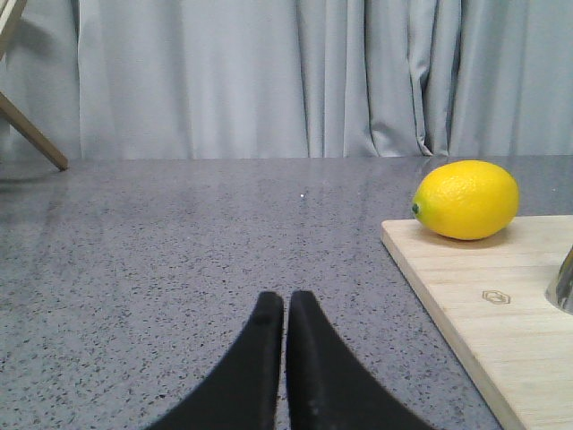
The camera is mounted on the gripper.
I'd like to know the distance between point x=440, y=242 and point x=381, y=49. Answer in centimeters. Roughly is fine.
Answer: I'd say 41 cm.
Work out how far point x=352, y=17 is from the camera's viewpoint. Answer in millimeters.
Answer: Point x=352, y=17 sits about 662 mm away.
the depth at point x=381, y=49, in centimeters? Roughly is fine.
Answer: Around 69 cm.
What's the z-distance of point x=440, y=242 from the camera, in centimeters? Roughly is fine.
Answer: Its depth is about 37 cm.
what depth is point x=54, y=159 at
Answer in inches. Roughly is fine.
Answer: About 26 in from the camera.
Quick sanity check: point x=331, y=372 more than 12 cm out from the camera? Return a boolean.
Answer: False
